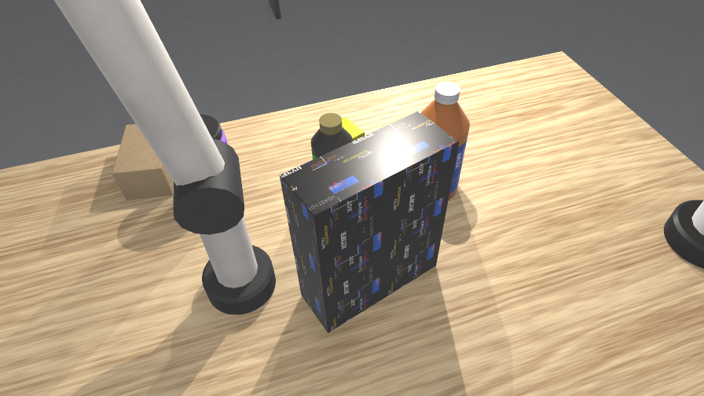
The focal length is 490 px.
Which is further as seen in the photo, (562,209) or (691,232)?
(562,209)

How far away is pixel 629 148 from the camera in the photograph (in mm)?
769

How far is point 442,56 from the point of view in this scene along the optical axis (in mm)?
2591

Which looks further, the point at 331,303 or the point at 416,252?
the point at 416,252

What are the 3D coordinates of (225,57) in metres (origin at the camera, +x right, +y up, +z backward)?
(-0.685, 0.757, -2.629)

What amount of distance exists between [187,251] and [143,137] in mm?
197

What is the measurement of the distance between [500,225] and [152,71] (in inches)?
19.12

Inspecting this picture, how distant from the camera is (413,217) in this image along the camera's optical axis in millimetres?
511

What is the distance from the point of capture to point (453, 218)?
26.72 inches

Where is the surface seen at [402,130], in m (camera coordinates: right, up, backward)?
(0.050, 0.068, -0.484)

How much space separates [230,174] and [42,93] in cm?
249.8

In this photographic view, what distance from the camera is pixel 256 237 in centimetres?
66.2

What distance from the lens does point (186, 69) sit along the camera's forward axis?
2.558 metres

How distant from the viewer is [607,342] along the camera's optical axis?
550mm

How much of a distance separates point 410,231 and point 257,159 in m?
0.335

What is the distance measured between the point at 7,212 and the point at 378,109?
0.588 m

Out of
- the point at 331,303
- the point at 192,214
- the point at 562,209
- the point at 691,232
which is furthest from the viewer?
the point at 562,209

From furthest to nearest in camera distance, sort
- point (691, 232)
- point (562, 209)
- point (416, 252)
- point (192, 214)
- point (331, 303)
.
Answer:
point (562, 209) > point (691, 232) > point (416, 252) > point (331, 303) > point (192, 214)

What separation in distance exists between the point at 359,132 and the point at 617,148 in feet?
1.342

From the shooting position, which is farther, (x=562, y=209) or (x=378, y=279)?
(x=562, y=209)

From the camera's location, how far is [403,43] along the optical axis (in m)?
2.691

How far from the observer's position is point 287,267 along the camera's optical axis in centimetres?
62.8

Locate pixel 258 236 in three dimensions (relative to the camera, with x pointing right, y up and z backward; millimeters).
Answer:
(-127, -52, -664)
